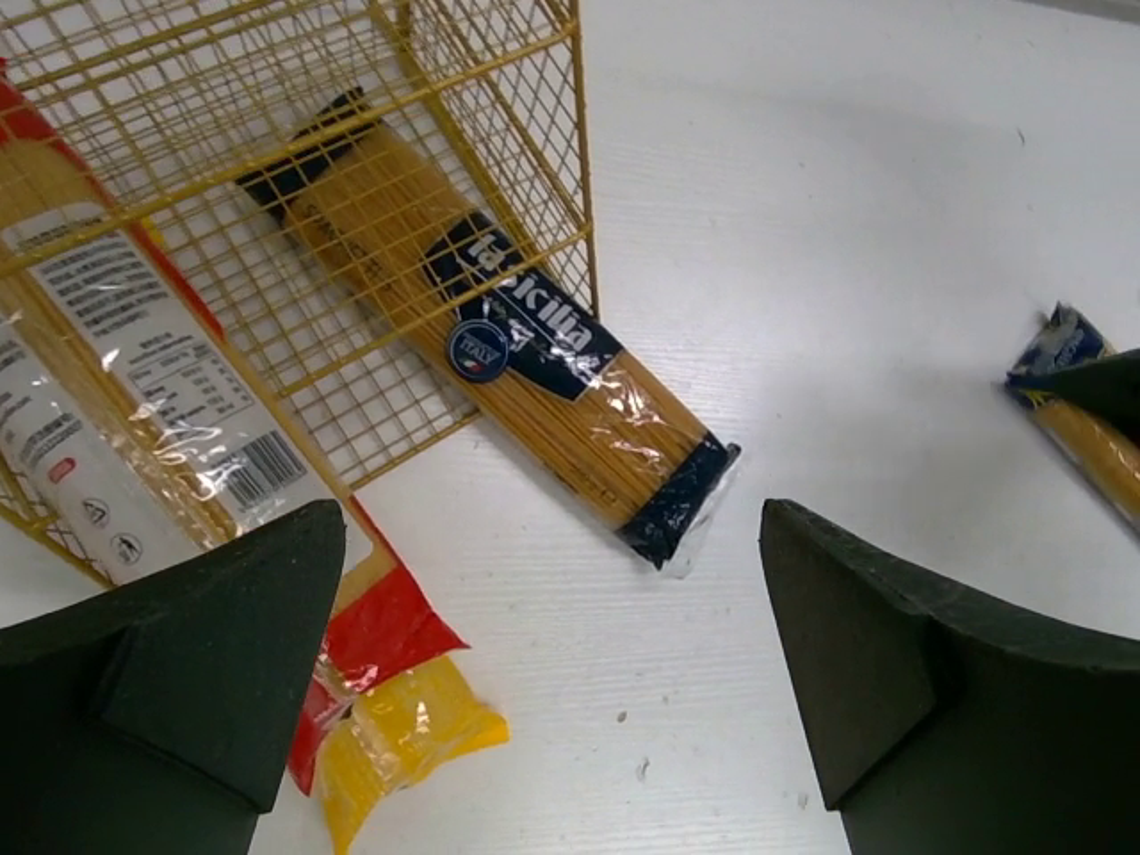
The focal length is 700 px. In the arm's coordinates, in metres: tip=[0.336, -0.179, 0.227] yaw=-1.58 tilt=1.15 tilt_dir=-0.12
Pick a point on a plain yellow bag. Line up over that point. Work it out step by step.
Plain yellow bag: pixel (403, 740)
Where the gripper would land: (469, 571)
Error right in the image ≈ -0.028 m
Error up in the image ≈ -0.072 m
Image right, in the arm's axes = (cos(yaw), sin(yaw)) = (cos(-1.58), sin(-1.58)) = (-0.009, -1.000)
Image up, in the arm's axes = (-sin(yaw), cos(yaw)) = (1.000, -0.009)
Move = error right × image right + error up × image up = -0.028 × (-0.009, -1.000) + (-0.072) × (1.000, -0.009) = (-0.072, 0.029) m
Target = tip + move = (0.336, -0.179) + (-0.072, 0.029) = (0.264, -0.150) m
Length of the move = √((-0.072)² + 0.029²) = 0.078 m
Lined up before the move (within 0.02 m)? 0.078 ≥ 0.02, so no
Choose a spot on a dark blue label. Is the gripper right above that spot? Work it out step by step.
Dark blue label: pixel (537, 348)
Where the gripper would land: (469, 571)
Error right in the image ≈ 0.026 m
Error up in the image ≈ 0.104 m
Image right, in the arm's axes = (cos(yaw), sin(yaw)) = (cos(-1.58), sin(-1.58)) = (-0.009, -1.000)
Image up, in the arm's axes = (-sin(yaw), cos(yaw)) = (1.000, -0.009)
Move = error right × image right + error up × image up = 0.026 × (-0.009, -1.000) + 0.104 × (1.000, -0.009) = (0.104, -0.027) m
Target = tip + move = (0.336, -0.179) + (0.104, -0.027) = (0.440, -0.206) m
Length of the move = √(0.104² + (-0.027)²) = 0.107 m
Lined up (within 0.02 m)? 0.107 ≥ 0.02, so no
